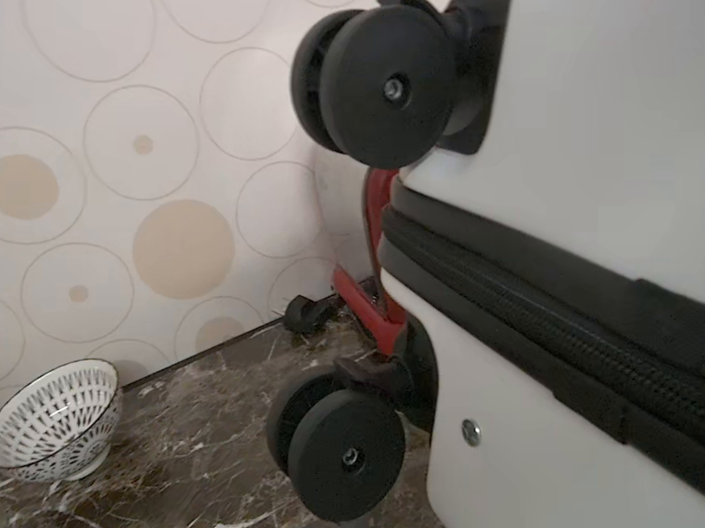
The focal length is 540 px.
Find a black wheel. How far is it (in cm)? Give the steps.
Location: (348, 440)
Opposite edges: (302, 501), (389, 407)
Size in the image = sqrt((389 - 302)^2 + (501 - 407)^2) = 128 px
Real size: about 5.5 cm
Distance = focal length * real size / size in the image = 540 * 5.5 / 128 = 23.2 cm
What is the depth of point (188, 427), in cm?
49.3
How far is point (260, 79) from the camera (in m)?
0.536
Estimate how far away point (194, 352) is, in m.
0.615
